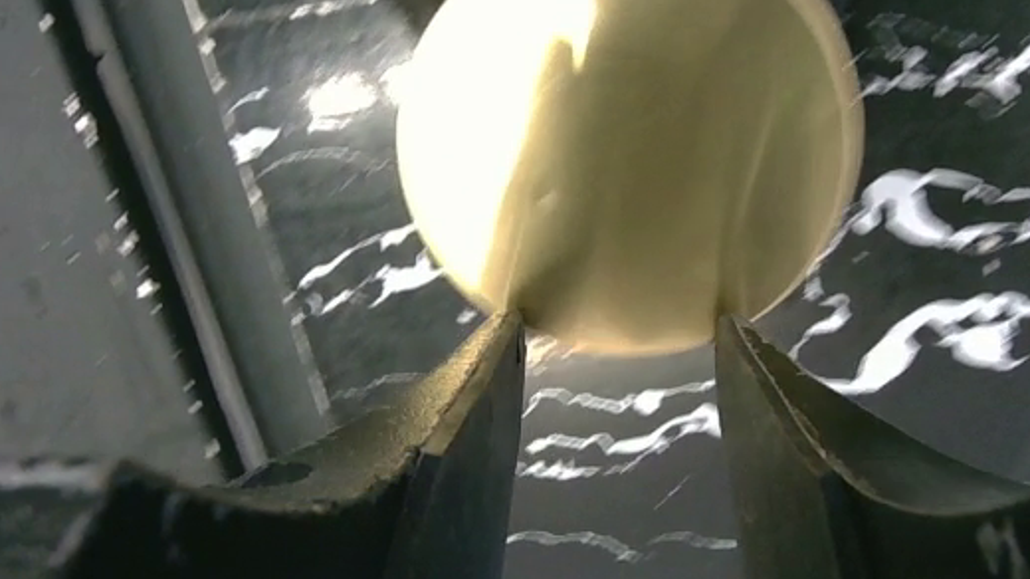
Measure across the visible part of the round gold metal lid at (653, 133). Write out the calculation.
Actual size ≈ 8.1 cm
Opposite edges: (423, 35), (840, 214)
Size in the image = √((840 − 423)² + (214 − 35)²) = 454 px
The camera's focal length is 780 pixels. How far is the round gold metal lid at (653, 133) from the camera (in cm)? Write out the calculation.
Depth = focal length × actual size ÷ size in the image = 780 × 8.1 ÷ 454 = 13.9 cm
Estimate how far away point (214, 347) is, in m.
0.246
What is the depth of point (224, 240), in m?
0.234
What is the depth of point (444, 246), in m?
0.147
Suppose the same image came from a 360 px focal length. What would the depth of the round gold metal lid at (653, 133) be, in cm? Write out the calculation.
Depth = focal length × actual size ÷ size in the image = 360 × 8.1 ÷ 454 = 6.4 cm
